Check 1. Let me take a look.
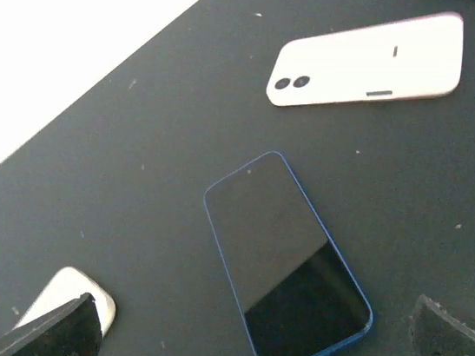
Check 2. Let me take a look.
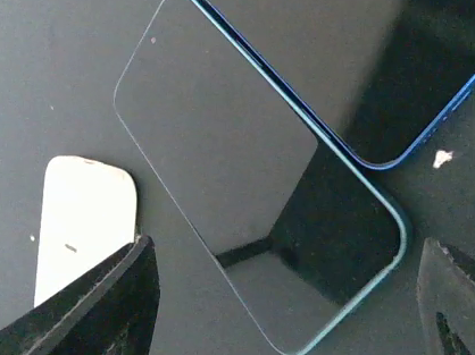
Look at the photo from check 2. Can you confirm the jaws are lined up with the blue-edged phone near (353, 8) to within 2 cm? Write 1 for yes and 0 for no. 0
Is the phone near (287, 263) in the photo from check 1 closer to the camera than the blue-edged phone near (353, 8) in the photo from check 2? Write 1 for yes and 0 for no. 0
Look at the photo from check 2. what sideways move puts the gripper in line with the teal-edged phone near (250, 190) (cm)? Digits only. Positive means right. -1.5
